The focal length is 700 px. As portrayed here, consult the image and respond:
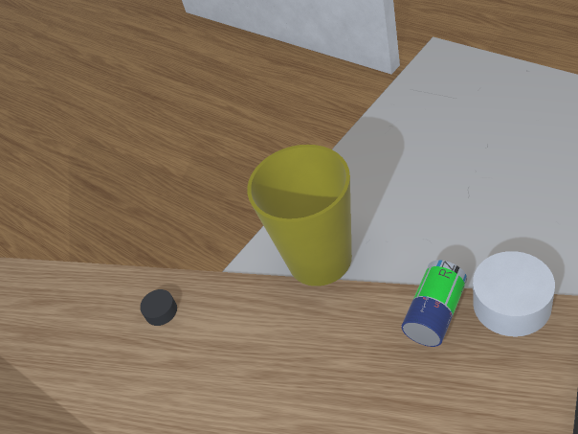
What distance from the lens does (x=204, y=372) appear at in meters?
0.571

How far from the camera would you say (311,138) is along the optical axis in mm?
1760

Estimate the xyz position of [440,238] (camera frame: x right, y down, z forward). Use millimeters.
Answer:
(134, 19, 613)

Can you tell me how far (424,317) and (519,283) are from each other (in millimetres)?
78

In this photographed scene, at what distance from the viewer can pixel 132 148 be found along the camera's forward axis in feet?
6.159

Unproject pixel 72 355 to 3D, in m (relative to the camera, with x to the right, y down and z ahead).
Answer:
(-0.189, 0.121, 0.608)

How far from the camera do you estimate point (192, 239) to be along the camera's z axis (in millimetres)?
1619

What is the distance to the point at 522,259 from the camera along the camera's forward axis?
21.40 inches

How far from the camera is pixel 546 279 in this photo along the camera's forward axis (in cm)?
52.8

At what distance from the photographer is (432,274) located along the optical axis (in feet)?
1.802

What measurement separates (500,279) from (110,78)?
1785 mm

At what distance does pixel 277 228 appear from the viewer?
1.752 feet

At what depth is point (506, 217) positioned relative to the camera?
24.11 inches

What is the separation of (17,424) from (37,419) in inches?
0.68

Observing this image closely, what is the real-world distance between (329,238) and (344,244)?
3.1cm

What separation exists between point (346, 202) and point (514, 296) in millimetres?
145

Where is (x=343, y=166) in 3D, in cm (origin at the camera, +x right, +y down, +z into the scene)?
(4.3, -4.0, 54.8)

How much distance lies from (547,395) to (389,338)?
0.124 metres
